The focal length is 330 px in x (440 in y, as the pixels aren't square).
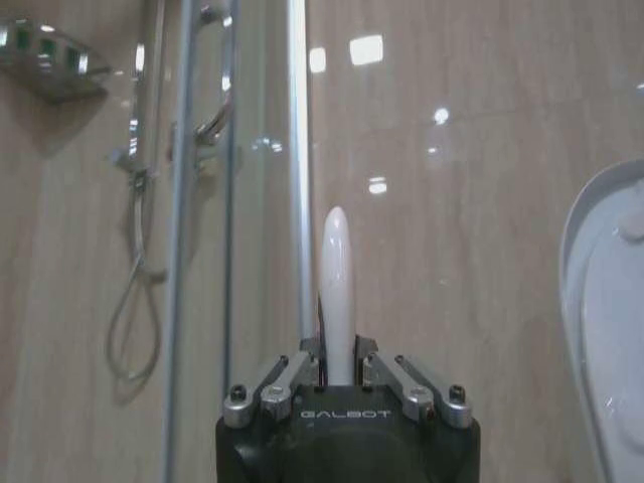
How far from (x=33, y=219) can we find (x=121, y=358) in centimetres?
38.4

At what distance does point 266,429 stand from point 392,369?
58mm

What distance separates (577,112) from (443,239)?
343 mm

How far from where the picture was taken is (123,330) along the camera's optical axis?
752 millimetres

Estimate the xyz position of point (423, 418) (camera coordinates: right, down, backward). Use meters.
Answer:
(0.036, 0.047, -0.120)

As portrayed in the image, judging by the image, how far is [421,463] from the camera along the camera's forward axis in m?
0.109

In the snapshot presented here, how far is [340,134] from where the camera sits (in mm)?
754

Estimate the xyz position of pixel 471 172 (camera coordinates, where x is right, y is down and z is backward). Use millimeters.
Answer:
(307, -119, -678)

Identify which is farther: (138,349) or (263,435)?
(138,349)

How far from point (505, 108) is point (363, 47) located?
0.340 metres

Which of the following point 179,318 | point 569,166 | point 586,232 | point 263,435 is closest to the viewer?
point 263,435

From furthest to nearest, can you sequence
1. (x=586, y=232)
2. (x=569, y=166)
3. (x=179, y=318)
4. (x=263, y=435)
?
1. (x=569, y=166)
2. (x=586, y=232)
3. (x=179, y=318)
4. (x=263, y=435)

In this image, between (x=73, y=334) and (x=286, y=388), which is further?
(x=73, y=334)

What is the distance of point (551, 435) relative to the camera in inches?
21.79

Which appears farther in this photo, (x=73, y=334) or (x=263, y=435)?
(x=73, y=334)

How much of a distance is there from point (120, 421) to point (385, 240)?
0.642 metres

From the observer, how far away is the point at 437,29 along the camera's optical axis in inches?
30.07

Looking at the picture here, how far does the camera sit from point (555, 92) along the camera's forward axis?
680mm

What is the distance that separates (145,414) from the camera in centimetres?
69.7

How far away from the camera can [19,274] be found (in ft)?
2.597

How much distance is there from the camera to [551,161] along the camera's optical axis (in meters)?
0.651

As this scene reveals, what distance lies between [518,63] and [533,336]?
444 millimetres

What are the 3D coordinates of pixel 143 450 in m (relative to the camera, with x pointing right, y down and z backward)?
(-0.378, 0.316, -0.680)
